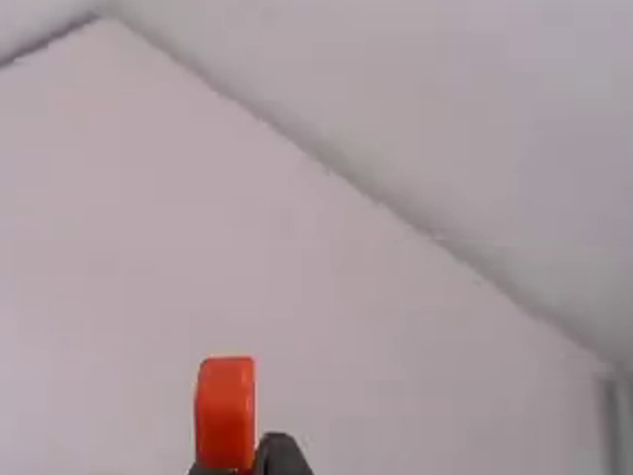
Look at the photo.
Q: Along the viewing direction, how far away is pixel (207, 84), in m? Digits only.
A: 0.970
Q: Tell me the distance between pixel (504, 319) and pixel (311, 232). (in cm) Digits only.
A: 24.2
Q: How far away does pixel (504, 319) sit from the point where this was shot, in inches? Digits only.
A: 37.3
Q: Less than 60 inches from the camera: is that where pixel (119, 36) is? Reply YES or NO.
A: YES
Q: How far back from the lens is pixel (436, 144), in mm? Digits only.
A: 937
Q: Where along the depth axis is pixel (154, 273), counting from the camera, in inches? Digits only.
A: 27.2
